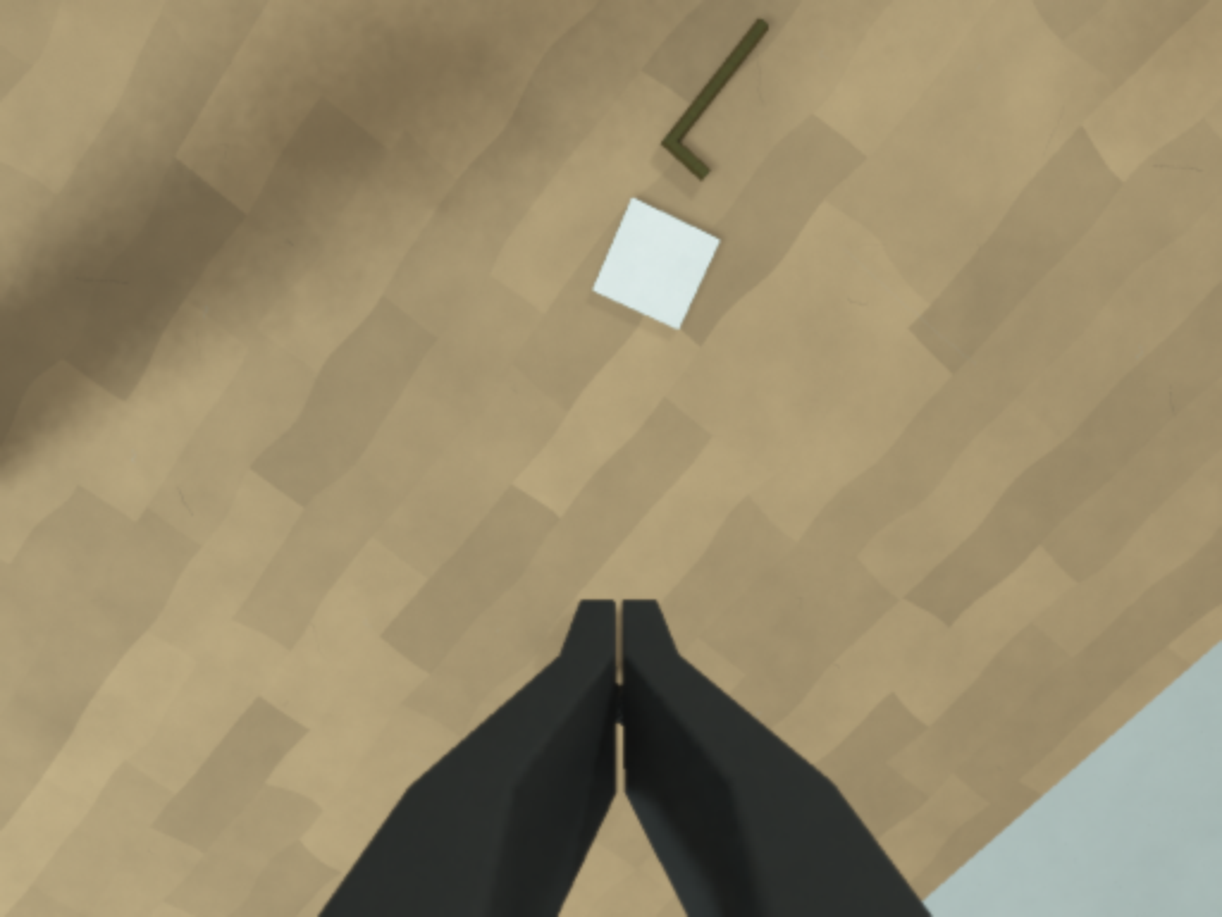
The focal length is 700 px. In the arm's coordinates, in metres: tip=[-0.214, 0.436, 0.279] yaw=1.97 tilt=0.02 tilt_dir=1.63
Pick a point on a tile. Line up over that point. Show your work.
Tile: at (655, 263)
Spot straight below the gripper: (603, 383)
Gap right in the image ≈ 0.027 m
Gap up in the image ≈ 0.061 m
Image right, in the arm's axes = (cos(yaw), sin(yaw)) = (cos(1.97), sin(1.97)) = (-0.389, 0.921)
Image up, in the arm's axes = (-sin(yaw), cos(yaw)) = (-0.921, -0.389)
Move = gap right × image right + gap up × image up = 0.027 × (-0.389, 0.921) + 0.061 × (-0.921, -0.389) = (-0.067, 0.001) m
Goal = tip + move = (-0.214, 0.436) + (-0.067, 0.001) = (-0.281, 0.437) m
Length of the move = √((-0.067)² + 0.001²) = 0.067 m
Lined up before moving (within 0.02 m)? 0.067 ≥ 0.02, so no
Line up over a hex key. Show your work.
Hex key: at (707, 99)
Spot straight below the gripper: (603, 383)
Gap right in the image ≈ 0.052 m
Gap up in the image ≈ 0.136 m
Image right, in the arm's axes = (cos(yaw), sin(yaw)) = (cos(1.97), sin(1.97)) = (-0.389, 0.921)
Image up, in the arm's axes = (-sin(yaw), cos(yaw)) = (-0.921, -0.389)
Move = gap right × image right + gap up × image up = 0.052 × (-0.389, 0.921) + 0.136 × (-0.921, -0.389) = (-0.145, -0.005) m
Goal = tip + move = (-0.214, 0.436) + (-0.145, -0.005) = (-0.359, 0.431) m
Length of the move = √((-0.145)² + (-0.005)²) = 0.145 m
Lined up before moving (within 0.02 m)? 0.145 ≥ 0.02, so no
